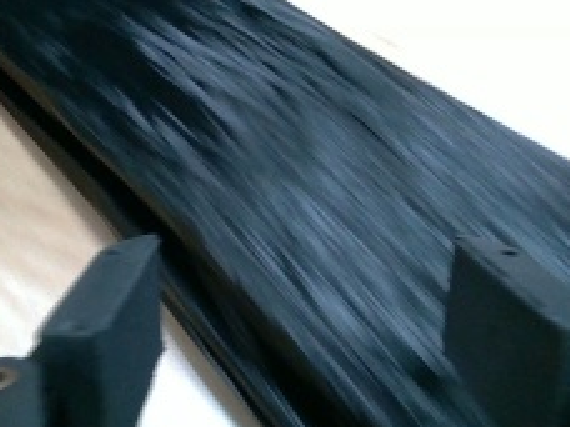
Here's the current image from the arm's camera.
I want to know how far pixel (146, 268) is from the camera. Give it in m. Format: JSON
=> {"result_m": 0.087}
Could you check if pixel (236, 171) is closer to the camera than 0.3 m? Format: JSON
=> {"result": true}
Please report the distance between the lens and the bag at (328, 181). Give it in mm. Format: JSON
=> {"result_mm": 175}
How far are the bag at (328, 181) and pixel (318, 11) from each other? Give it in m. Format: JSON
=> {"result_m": 0.124}
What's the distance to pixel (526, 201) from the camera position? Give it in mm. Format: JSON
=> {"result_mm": 176}
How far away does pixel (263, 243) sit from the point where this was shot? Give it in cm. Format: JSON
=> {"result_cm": 15.4}
